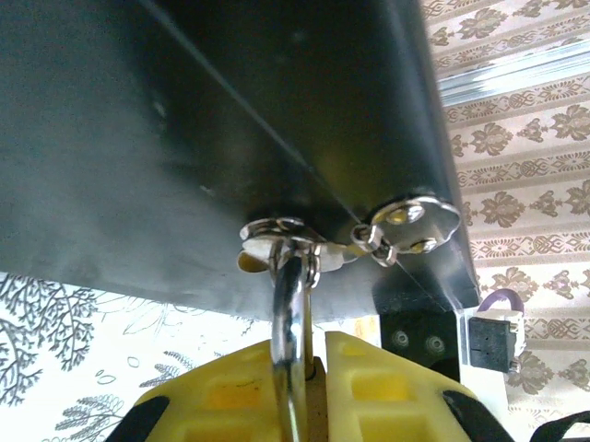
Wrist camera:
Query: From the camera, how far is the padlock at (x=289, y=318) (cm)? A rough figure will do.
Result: 6 centimeters
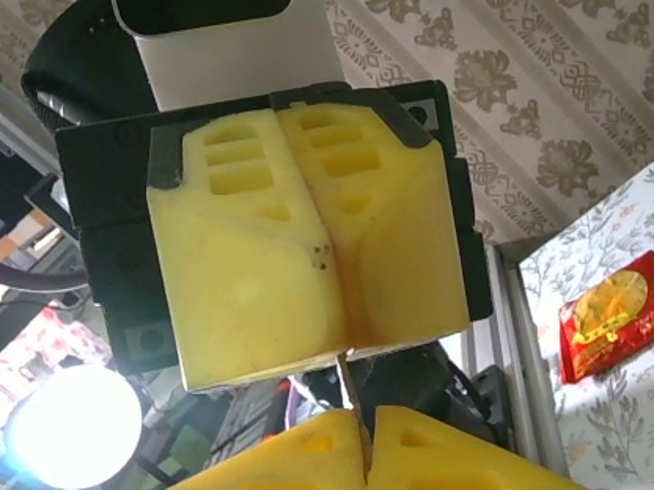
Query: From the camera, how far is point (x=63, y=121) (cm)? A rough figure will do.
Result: 23 centimeters
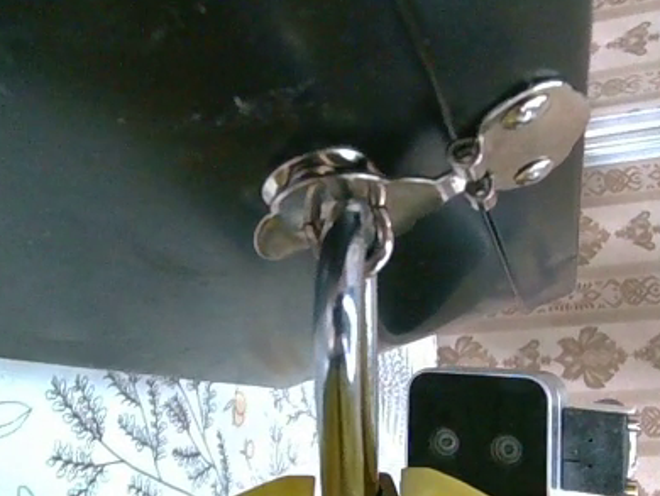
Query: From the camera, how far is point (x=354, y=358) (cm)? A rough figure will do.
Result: 7 centimeters
